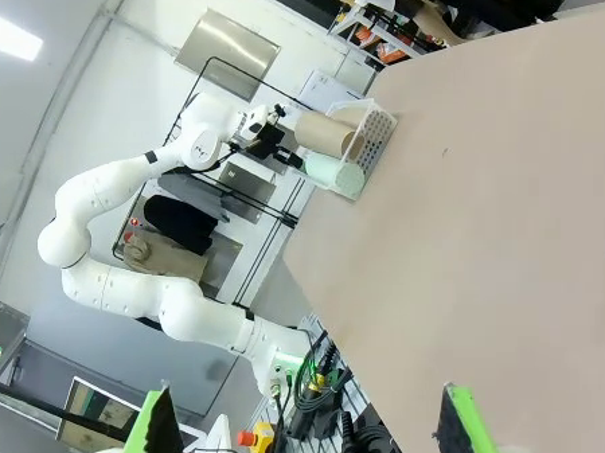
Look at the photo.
Of point x=38, y=88 and point x=114, y=378, the lower depth value goes to point x=38, y=88.
Of point x=483, y=398 and point x=348, y=6, the one in front from the camera's view is point x=483, y=398.
The range from the camera to point x=475, y=356 is 0.5 metres.
The distance between the camera and point x=200, y=276 comes out to 4.3 metres.
The distance from the camera to point x=147, y=31 is 4.1 metres.
Measured in 3D, the distance from point x=114, y=378 to point x=38, y=88 is 2.7 metres.
